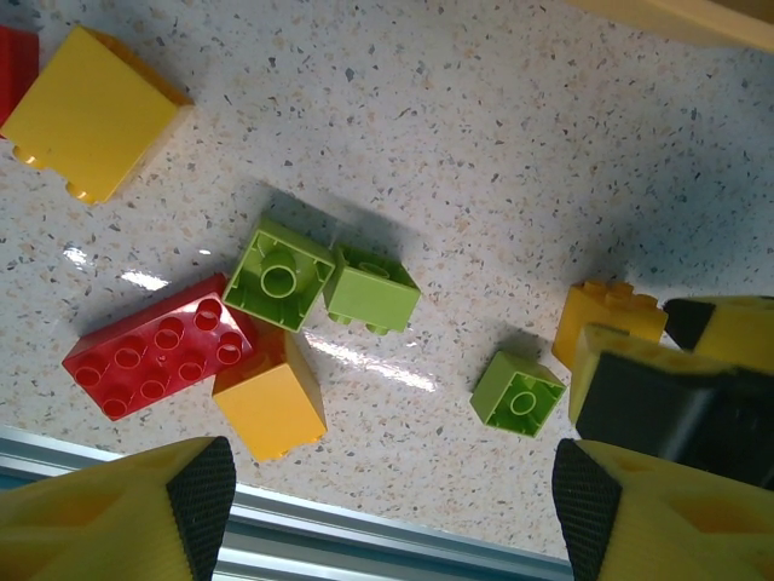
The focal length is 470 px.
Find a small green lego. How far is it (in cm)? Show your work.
Location: (517, 393)
Edges: (482, 375), (547, 415)
Size in pixels = sqrt((547 - 482)**2 + (415 - 375)**2) = 76 px
True size ~ 3.7 cm
Depth = focal length * true size / size in pixels = 470 * 3.7 / 76 = 22.9 cm
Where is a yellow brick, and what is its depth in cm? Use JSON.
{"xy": [90, 121], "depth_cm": 13.4}
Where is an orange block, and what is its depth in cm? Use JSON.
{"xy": [611, 305], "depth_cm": 20.8}
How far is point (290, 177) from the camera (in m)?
0.182
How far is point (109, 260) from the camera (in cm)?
17.9
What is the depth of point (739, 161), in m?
0.224
